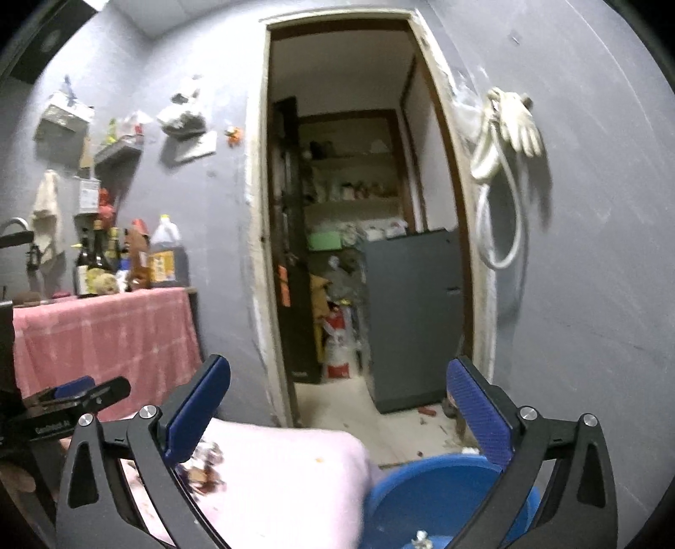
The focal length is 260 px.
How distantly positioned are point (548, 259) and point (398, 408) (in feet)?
3.19

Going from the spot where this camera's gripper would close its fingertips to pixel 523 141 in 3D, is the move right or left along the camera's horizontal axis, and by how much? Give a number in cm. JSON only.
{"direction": "right", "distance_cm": 46.6}

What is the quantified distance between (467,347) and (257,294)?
0.76 metres

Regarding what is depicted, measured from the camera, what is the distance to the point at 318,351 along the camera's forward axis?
5.578ft

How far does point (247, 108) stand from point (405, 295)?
99.7cm

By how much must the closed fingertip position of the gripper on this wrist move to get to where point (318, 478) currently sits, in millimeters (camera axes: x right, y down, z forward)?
(-21, 206, 124)

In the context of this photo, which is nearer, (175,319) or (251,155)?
(175,319)

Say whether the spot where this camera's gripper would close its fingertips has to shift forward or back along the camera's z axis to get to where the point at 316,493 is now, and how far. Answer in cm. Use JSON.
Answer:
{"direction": "forward", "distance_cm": 9.6}

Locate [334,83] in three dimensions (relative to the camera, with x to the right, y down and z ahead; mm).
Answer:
(-5, -1496, 1542)

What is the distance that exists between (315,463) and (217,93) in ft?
3.77

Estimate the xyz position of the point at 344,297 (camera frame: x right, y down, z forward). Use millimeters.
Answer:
(68, 112, 1793)

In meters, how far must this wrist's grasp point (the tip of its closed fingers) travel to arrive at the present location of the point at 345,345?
1.60

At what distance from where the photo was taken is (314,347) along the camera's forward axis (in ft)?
5.35

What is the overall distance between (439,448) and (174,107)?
1.68 metres

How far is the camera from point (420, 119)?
4.741ft

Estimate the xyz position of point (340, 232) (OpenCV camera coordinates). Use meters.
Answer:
(0.039, -0.363, 1.896)

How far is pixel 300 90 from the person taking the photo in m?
1.57

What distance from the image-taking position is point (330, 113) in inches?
75.20

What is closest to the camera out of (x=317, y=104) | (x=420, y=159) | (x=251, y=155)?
(x=251, y=155)

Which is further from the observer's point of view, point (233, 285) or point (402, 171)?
point (402, 171)

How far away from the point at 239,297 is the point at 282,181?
1073mm

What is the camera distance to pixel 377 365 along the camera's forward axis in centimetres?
113.9

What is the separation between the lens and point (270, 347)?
0.79 m

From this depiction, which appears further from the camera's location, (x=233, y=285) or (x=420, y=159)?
(x=420, y=159)

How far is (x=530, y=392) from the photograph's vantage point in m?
0.60

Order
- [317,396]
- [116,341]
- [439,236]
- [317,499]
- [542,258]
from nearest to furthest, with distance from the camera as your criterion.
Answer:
[317,499] → [116,341] → [542,258] → [439,236] → [317,396]

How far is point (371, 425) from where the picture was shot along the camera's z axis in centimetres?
109.3
